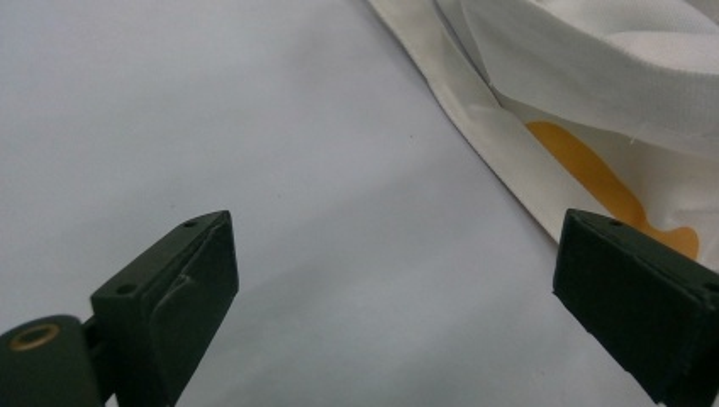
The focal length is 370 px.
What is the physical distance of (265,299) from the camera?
14.0 centimetres

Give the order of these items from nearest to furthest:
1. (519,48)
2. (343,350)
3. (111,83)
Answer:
(519,48), (343,350), (111,83)

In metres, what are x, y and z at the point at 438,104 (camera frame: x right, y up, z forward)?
(0.041, 0.051, 0.190)

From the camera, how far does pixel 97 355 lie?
59mm

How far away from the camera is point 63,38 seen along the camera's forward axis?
16.3 centimetres

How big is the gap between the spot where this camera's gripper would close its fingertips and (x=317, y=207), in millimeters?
52

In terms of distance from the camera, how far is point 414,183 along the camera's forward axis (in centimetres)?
17.0

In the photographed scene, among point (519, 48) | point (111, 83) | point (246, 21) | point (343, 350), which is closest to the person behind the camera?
point (519, 48)

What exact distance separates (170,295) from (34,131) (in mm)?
134

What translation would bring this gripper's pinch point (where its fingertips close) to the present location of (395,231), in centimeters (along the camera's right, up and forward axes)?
(0.6, -0.5, 4.7)

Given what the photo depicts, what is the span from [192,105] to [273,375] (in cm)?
11.8

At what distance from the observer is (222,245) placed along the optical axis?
85 millimetres

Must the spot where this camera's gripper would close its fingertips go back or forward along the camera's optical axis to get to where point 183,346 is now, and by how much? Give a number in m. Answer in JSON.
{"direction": "back", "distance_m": 0.044}

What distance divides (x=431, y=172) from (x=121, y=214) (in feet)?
0.432

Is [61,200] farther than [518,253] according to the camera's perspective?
No

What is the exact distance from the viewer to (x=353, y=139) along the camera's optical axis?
17.3 centimetres

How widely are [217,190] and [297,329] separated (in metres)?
0.065

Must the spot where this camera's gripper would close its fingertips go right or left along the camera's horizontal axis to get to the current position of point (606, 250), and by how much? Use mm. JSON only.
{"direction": "right", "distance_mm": 41}

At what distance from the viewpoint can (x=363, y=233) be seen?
157 millimetres

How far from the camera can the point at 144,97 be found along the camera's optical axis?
0.161m

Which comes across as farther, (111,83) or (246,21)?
(246,21)

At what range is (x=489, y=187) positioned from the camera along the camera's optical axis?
0.177 metres

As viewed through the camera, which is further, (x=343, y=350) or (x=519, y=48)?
(x=343, y=350)

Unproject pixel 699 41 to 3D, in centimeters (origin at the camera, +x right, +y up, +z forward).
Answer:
(13.1, 6.3, 14.2)

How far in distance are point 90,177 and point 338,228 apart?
10.0cm

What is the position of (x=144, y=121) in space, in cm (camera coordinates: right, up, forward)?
(-9.2, 3.5, 15.7)

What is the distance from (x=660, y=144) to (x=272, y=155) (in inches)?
5.44
